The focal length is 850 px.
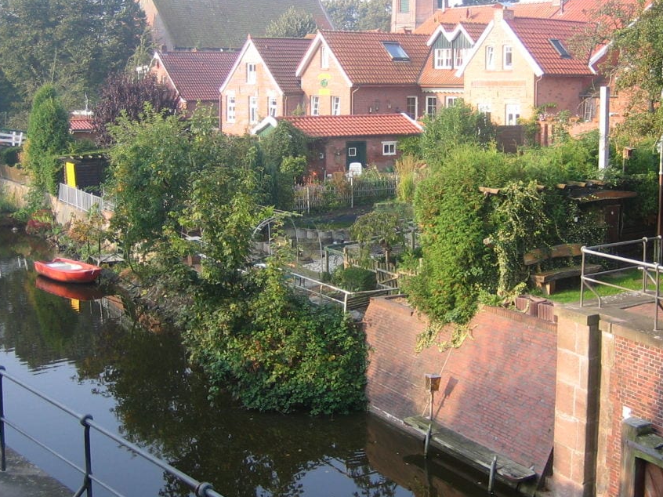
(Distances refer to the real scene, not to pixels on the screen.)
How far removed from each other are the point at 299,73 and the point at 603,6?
31003mm

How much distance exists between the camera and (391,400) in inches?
671

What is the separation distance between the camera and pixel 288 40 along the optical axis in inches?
1905

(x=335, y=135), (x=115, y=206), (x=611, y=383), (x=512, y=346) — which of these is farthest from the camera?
(x=335, y=135)

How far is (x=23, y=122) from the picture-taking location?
58.2 meters

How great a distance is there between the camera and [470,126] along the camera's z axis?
33465mm

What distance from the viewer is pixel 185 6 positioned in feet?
255

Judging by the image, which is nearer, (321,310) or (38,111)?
(321,310)

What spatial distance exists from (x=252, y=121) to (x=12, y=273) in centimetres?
2030

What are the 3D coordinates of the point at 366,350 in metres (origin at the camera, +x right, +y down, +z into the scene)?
(0.73, 2.12, 17.91)

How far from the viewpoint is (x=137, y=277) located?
75.0 ft

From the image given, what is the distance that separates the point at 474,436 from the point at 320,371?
3.77 meters

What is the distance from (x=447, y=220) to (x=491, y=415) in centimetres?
380

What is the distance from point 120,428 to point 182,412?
1.28 meters

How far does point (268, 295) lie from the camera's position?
18.0 metres

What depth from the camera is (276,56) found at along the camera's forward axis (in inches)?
1858

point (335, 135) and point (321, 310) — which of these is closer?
point (321, 310)

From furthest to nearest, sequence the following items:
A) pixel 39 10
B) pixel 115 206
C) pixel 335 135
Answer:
pixel 39 10 > pixel 335 135 > pixel 115 206

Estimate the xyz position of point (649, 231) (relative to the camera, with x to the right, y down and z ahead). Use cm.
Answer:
(806, -42, 2129)

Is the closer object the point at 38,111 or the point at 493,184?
the point at 493,184

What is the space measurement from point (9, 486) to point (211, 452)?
28.9ft

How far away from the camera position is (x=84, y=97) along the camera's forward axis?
6309 cm

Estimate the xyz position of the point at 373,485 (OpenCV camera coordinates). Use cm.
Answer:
(73, 411, 1492)
